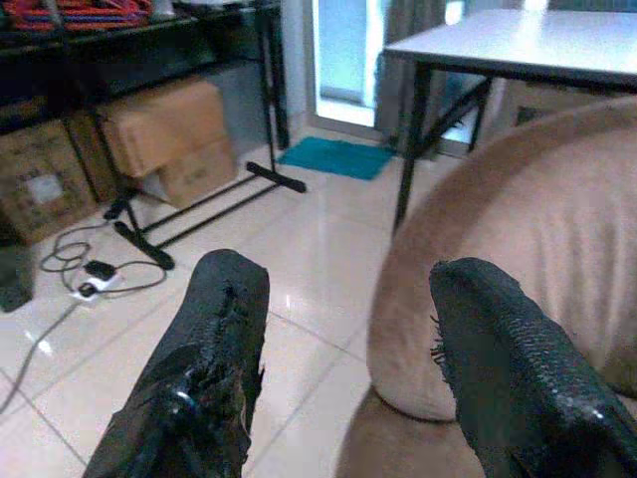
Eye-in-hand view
i need the depth for the surface at (298, 433)
Measure in inches.
34.6 in
Tell me how far into the scene the surface at (130, 280) sits, measured from the camera. Measure in inches.
50.6 in
please estimate depth for the surface at (325, 343)
Measure in inches.
41.7 in
Is the surface at (411, 254) nearer the camera than the surface at (39, 332), or is it the reverse?
the surface at (411, 254)
What is the distance between the camera and the surface at (368, 397)? Measure in inches.
23.2 in
